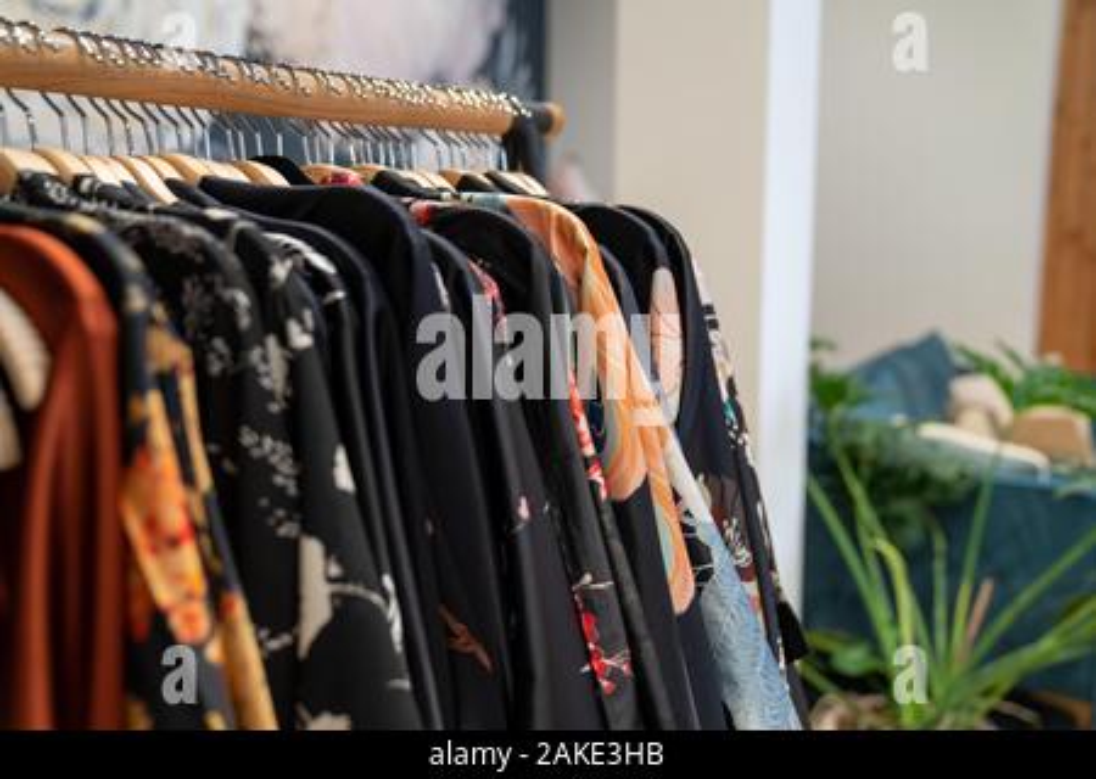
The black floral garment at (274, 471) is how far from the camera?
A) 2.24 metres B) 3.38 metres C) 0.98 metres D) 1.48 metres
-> D
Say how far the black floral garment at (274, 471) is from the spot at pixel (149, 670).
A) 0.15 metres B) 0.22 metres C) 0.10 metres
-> B
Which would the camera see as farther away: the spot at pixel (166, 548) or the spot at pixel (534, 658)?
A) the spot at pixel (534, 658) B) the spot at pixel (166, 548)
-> A
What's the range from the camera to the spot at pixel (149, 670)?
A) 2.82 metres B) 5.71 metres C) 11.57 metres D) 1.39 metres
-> D
